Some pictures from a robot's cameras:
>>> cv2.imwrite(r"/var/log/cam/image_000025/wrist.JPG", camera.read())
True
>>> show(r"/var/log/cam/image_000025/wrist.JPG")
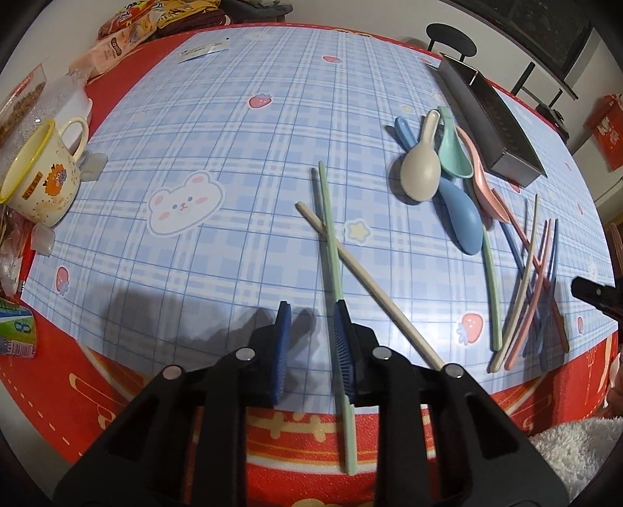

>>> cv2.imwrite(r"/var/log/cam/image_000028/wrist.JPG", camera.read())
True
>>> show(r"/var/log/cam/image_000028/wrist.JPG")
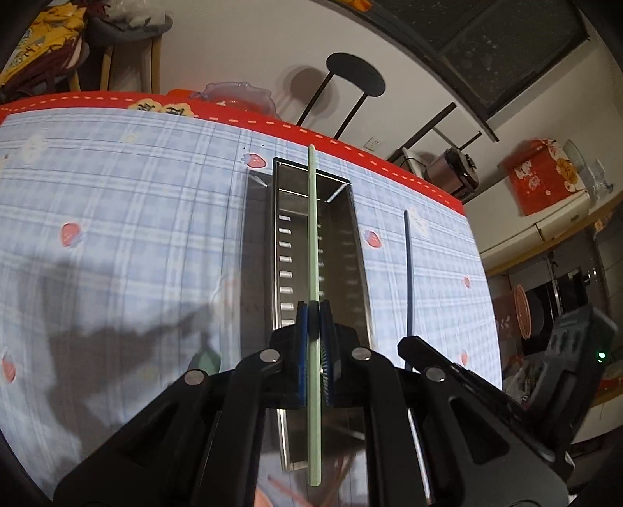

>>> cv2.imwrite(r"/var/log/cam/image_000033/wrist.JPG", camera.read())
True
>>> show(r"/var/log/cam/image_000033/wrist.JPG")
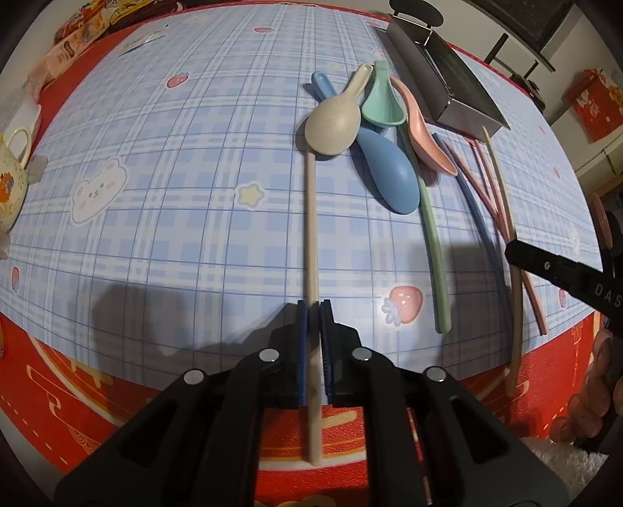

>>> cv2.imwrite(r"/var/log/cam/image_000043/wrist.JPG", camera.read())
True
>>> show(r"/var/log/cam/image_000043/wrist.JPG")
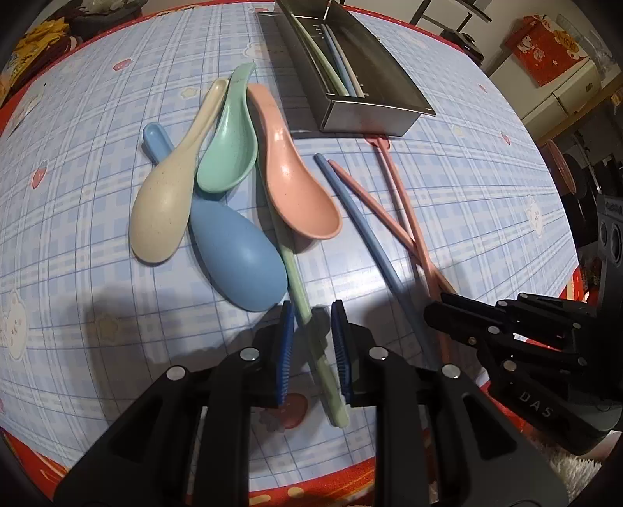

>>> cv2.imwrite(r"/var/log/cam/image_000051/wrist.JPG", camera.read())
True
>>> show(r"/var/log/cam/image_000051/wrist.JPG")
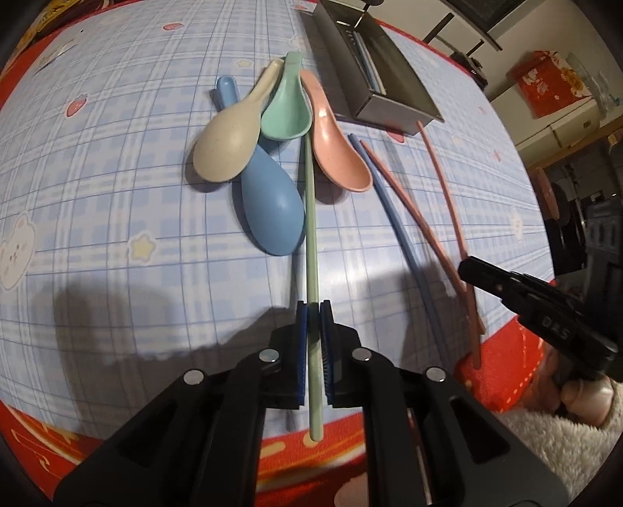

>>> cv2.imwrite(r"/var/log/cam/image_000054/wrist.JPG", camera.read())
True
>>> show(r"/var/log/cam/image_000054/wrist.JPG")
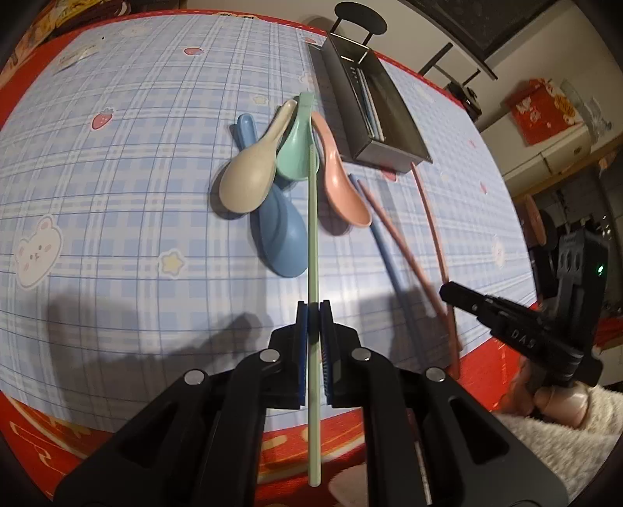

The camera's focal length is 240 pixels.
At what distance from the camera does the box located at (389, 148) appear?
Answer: 217 mm
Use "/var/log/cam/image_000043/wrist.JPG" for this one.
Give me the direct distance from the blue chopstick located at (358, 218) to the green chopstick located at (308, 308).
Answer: 66 mm
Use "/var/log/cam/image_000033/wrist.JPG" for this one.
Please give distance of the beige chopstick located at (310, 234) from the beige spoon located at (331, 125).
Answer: 79 mm
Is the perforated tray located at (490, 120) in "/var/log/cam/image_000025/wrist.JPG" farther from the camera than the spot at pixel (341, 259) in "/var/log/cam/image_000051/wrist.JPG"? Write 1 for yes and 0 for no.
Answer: 1
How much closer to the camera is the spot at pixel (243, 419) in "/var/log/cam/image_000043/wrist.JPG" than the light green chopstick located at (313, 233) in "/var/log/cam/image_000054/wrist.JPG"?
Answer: 89 mm
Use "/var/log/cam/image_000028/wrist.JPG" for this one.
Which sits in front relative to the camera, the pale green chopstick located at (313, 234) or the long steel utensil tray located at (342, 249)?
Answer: the pale green chopstick
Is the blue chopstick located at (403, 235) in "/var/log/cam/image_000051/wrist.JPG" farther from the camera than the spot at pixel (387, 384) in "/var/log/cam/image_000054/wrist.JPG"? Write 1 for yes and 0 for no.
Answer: 1
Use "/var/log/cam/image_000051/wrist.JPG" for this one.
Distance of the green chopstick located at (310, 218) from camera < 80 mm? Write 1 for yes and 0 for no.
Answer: 0
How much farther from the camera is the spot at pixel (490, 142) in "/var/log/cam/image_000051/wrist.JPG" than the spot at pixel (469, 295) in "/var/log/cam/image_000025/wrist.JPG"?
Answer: 175 mm
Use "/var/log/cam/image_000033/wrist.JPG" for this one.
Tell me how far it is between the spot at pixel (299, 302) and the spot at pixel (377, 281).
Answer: 51 mm
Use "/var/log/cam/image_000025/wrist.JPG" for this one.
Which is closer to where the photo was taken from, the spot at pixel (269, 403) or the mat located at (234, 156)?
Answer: the spot at pixel (269, 403)
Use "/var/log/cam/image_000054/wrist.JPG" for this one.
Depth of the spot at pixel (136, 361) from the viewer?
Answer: 115 mm
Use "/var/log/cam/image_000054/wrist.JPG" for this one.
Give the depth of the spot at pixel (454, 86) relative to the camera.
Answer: 965 mm
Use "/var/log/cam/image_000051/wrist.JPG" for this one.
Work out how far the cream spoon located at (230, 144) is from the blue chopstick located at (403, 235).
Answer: 142 mm
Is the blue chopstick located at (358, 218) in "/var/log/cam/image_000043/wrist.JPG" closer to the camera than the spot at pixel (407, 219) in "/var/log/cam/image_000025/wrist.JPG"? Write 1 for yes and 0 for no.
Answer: 1
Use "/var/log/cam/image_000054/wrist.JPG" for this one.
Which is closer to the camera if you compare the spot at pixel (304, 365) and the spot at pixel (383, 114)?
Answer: the spot at pixel (304, 365)
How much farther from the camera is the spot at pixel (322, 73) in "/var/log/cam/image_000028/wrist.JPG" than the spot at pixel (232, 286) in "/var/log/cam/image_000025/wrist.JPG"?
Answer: 705 mm
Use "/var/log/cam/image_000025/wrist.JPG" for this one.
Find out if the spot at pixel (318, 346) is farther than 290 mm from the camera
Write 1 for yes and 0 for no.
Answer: 0
